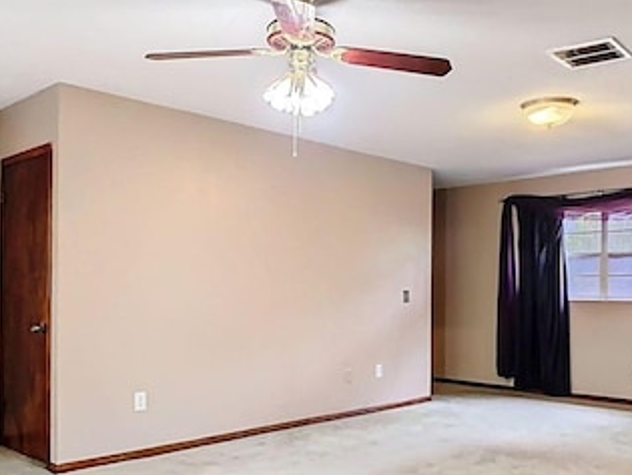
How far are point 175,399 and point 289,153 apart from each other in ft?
6.93

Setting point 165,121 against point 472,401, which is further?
point 472,401

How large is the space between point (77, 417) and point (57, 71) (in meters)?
2.02

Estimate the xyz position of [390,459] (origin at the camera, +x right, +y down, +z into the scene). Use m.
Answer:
(0.48, 1.43, 4.38)

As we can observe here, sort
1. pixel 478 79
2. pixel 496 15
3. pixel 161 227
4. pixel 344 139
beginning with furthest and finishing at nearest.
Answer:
pixel 344 139, pixel 161 227, pixel 478 79, pixel 496 15

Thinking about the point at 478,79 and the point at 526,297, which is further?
the point at 526,297

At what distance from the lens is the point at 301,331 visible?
567cm

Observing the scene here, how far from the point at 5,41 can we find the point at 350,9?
1.77 metres

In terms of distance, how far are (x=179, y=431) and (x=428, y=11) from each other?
3197mm

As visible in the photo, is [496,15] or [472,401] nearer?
[496,15]

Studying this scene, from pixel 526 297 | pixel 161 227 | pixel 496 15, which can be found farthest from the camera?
pixel 526 297

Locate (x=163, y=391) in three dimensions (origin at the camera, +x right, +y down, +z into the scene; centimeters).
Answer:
(-101, 104, 476)

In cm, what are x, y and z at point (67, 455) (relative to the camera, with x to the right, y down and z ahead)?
(-147, 131, 427)

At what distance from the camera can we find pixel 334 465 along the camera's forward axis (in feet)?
13.9

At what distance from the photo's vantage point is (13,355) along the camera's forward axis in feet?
16.0

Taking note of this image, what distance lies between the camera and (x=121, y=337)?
4600 mm

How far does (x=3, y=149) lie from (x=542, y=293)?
16.5 ft

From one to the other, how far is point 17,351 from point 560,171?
5.17 metres

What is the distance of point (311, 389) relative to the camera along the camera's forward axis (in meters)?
5.70

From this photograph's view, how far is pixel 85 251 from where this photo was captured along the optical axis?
4486mm

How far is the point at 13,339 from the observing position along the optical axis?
193 inches

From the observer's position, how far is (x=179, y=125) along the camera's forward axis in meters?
5.00

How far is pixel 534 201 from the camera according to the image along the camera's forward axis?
284 inches
